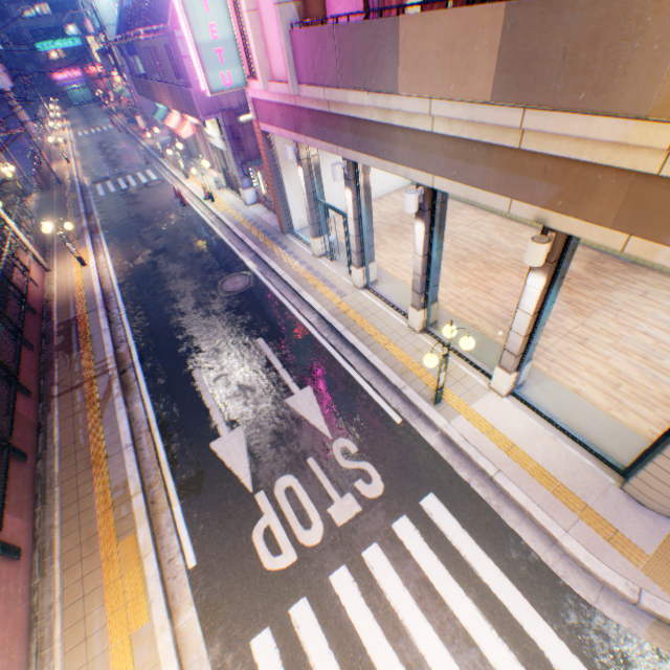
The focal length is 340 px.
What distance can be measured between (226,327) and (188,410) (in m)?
3.34

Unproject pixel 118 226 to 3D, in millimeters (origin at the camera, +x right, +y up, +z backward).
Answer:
(-12392, 6211, -19203)

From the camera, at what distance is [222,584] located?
6152 millimetres

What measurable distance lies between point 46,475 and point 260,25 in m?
12.9

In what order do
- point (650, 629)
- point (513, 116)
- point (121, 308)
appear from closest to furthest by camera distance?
point (513, 116), point (650, 629), point (121, 308)

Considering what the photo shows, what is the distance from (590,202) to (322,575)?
24.1 feet

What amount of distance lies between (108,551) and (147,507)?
0.92m

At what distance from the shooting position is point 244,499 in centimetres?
721

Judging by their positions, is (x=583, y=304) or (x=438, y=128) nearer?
(x=438, y=128)

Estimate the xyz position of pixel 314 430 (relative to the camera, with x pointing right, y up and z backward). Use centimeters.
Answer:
(-50, -235, -820)

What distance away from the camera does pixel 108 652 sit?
5.49m

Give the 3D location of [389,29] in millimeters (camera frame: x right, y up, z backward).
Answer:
(943, 5234, -5746)

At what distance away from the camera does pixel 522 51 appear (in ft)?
14.0

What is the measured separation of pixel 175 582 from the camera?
625 cm

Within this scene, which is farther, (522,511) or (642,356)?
(642,356)

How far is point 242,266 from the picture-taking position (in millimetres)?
14297

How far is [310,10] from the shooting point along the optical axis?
27.4 ft

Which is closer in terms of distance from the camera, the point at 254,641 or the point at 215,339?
the point at 254,641

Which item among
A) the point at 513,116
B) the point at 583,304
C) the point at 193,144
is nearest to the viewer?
the point at 513,116

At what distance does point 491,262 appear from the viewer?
12.0m

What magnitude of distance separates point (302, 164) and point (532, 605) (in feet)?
40.6

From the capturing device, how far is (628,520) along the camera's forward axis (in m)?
5.91

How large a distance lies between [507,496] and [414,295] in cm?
512
